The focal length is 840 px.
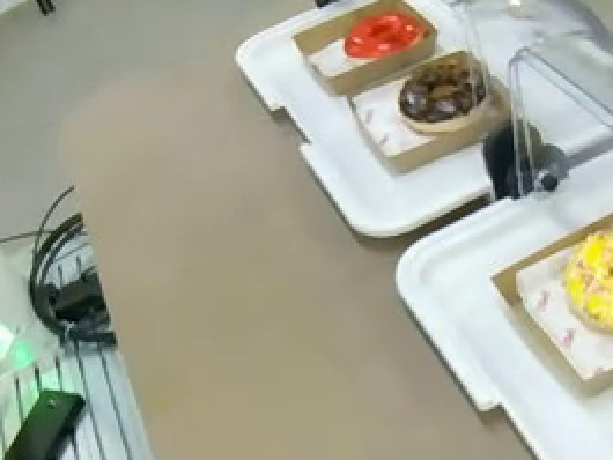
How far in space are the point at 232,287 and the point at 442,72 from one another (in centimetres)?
32.1

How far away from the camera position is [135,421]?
0.885m

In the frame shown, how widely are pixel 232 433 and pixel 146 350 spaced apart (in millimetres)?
142

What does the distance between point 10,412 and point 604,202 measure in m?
0.715

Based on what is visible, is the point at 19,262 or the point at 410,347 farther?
the point at 19,262

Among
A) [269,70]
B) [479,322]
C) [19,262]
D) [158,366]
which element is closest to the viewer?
[479,322]

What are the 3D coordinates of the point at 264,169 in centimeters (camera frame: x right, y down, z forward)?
(-4.5, -6.5, 89.5)

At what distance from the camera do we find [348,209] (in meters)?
0.765

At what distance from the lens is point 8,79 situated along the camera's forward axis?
3.567 metres

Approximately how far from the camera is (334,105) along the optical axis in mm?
931

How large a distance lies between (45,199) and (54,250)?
167.2 cm

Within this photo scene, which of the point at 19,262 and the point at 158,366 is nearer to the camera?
the point at 158,366

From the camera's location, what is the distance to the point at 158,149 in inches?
39.37

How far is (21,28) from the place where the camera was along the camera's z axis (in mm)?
3988

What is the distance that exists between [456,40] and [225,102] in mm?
288

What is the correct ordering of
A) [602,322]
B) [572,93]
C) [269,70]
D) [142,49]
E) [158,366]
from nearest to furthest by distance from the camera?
[572,93], [602,322], [158,366], [269,70], [142,49]

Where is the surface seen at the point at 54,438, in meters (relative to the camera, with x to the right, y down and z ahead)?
(-0.289, 0.228, 0.901)

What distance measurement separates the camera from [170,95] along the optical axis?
1.088 m

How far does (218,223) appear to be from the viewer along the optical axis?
855 millimetres

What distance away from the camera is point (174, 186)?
3.047 ft

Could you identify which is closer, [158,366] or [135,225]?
[158,366]

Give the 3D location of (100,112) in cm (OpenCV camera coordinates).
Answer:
(-28.0, -16.6, 112.1)

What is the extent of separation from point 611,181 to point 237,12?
107.53 inches
